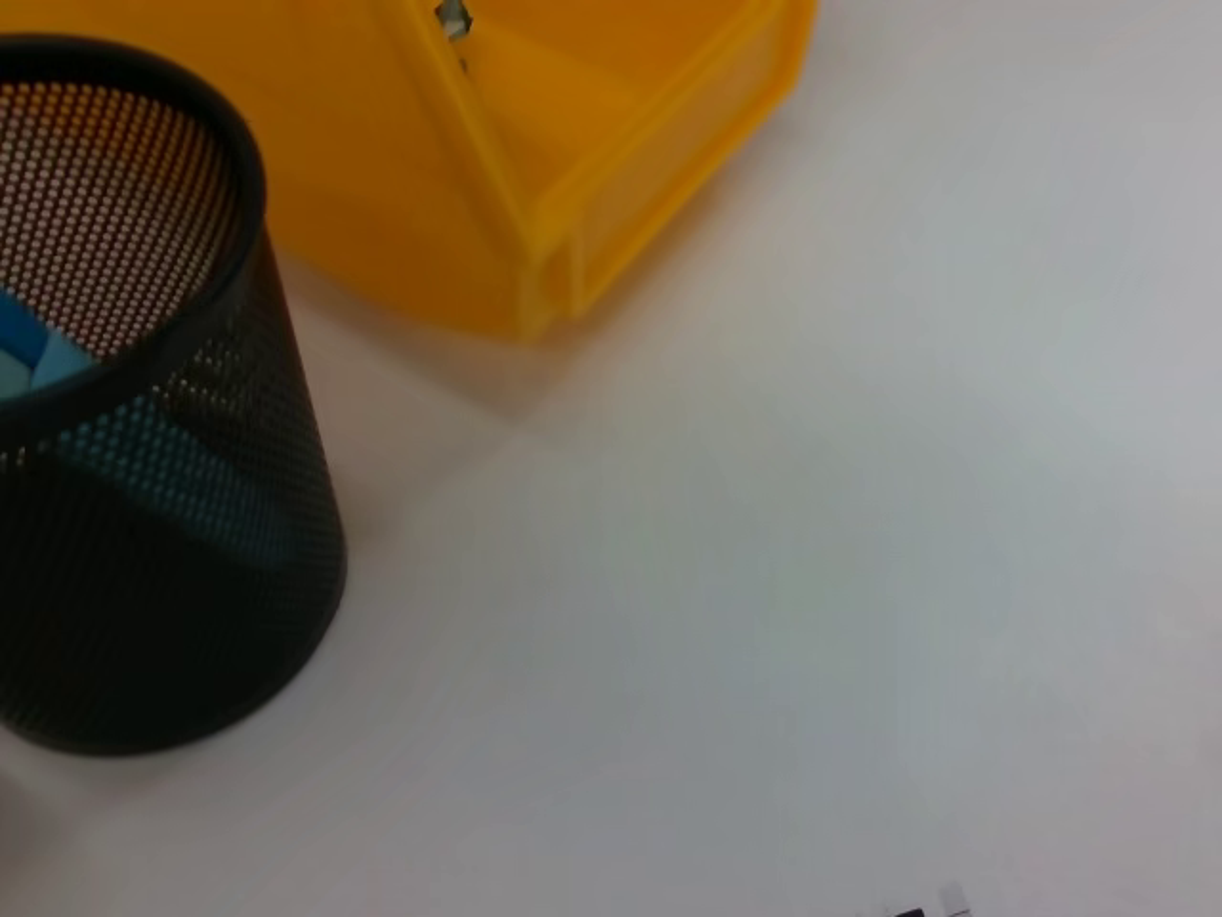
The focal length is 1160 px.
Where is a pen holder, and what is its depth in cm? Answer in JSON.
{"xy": [153, 533], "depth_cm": 18.1}
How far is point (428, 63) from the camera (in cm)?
20.7
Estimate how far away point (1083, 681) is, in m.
0.245
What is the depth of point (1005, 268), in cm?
31.7
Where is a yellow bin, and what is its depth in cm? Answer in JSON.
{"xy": [571, 211], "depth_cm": 23.6}
